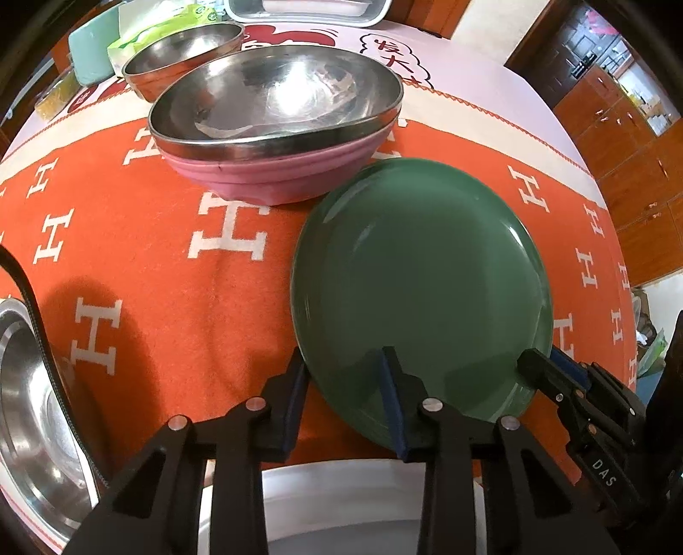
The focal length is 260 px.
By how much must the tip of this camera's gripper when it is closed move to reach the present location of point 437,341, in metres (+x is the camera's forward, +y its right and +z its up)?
(0.008, 0.055, 0.006)

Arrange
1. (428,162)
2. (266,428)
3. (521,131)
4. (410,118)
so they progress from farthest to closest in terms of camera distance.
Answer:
(521,131) > (410,118) > (428,162) > (266,428)

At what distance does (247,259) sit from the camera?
0.14 meters

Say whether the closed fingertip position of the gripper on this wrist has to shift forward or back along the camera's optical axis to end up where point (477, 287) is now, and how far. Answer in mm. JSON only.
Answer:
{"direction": "forward", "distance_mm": 20}

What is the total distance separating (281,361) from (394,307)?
65 mm

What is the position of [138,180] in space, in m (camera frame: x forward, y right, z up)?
(0.135, -0.144, 0.078)

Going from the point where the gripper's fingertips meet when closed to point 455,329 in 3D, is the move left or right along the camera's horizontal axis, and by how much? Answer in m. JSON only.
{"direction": "right", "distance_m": 0.068}

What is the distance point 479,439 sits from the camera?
63mm

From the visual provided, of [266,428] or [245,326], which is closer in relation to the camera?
[266,428]

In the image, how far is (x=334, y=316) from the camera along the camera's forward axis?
0.13 meters

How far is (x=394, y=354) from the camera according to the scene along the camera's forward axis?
0.11 meters

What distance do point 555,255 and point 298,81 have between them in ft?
0.83

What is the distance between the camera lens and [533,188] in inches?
8.10

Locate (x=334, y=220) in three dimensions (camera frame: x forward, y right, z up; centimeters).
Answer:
(13.6, -0.3, 3.7)

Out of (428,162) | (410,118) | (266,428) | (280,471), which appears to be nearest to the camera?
(266,428)

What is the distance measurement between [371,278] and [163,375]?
0.12m

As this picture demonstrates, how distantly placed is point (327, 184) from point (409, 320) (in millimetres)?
82

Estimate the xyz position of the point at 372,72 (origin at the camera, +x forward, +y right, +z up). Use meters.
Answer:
(0.106, 0.018, 0.118)

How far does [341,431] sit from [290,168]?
0.403 ft

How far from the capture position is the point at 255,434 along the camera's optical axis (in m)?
0.07

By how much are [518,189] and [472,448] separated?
23.9 centimetres

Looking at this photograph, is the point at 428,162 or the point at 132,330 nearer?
the point at 132,330

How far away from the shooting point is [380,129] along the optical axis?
0.289ft

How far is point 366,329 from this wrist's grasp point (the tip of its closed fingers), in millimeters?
20

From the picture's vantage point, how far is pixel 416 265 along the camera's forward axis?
146 millimetres

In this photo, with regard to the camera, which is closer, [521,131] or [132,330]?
[132,330]

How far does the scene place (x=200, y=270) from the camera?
0.13 meters
